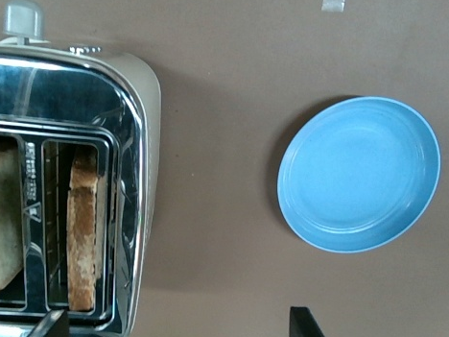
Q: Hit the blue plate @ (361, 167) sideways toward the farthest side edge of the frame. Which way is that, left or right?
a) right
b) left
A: b)
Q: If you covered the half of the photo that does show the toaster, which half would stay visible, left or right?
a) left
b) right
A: b)
